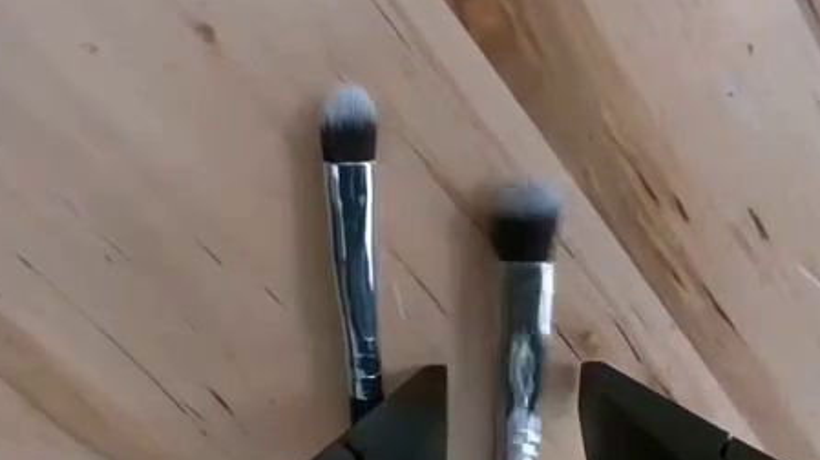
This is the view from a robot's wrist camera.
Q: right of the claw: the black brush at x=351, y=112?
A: No
